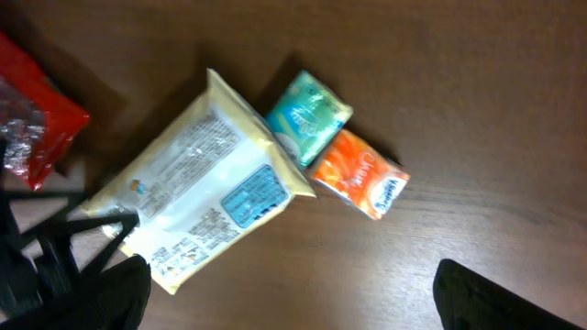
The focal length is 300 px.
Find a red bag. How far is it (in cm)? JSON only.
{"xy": [43, 119], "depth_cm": 26.5}
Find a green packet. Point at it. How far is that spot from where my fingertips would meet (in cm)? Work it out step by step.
Where the fingertips would meet: at (290, 273), depth ≈ 9.5 cm
Green packet: at (308, 115), depth ≈ 24.3 cm
Ahead = object depth − fingertip depth = 24.3 − 9.5 = 14.8 cm
Right of the fingertips ≈ 1.5 cm
Down from the fingertips ≈ -7.4 cm
Straight-line distance = √(ahead² + right² + down²) = √(14.8² + 1.5² + (-7.4)²) = 16.6 cm
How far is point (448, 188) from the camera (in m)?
0.28
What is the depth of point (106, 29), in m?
0.27
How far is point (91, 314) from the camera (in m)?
0.07
